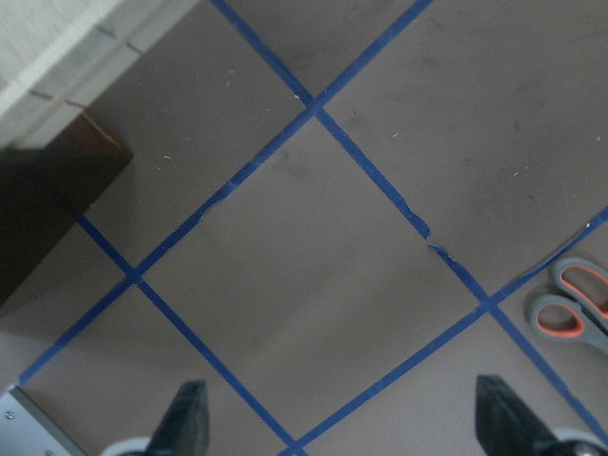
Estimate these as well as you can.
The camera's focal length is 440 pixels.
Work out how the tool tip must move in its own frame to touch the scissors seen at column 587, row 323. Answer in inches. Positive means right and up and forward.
+9.3, -1.9, +9.0
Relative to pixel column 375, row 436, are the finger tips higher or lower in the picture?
Higher
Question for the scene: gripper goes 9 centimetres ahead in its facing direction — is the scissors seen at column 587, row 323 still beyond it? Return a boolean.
True
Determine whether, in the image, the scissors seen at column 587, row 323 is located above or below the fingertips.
Above
